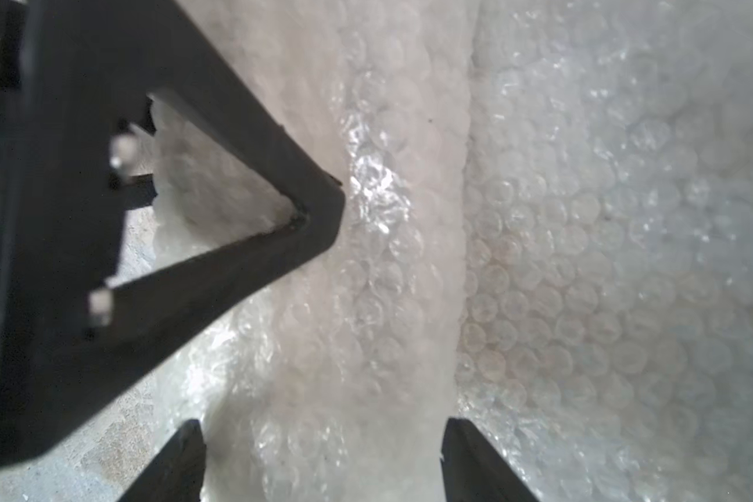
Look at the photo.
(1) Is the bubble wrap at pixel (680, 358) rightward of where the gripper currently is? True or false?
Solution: True
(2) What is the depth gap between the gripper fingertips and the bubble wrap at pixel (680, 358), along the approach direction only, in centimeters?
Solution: 3 cm
